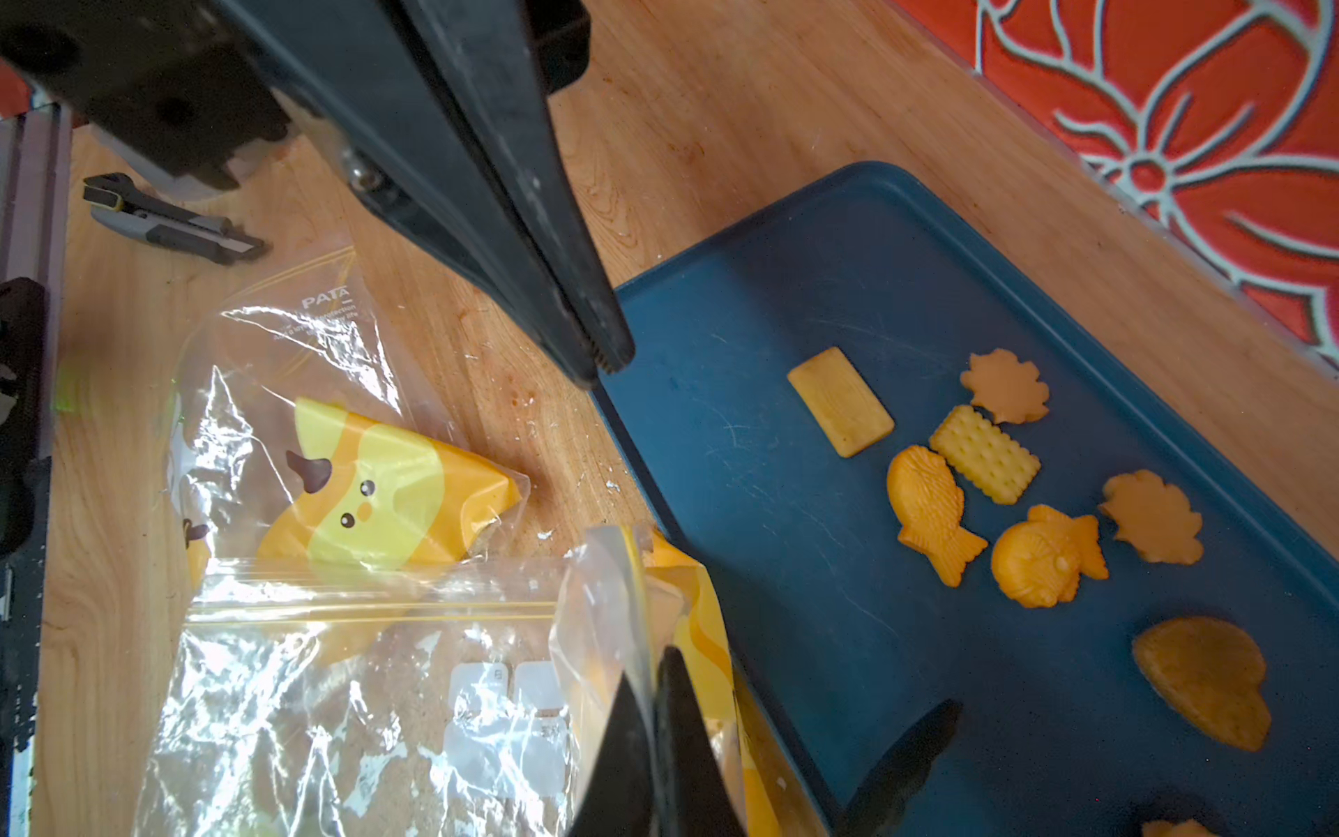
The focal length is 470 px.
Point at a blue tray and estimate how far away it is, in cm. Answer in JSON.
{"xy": [858, 268], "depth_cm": 31.4}
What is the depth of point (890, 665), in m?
0.22
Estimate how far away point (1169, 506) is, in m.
0.23
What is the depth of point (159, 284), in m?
0.34
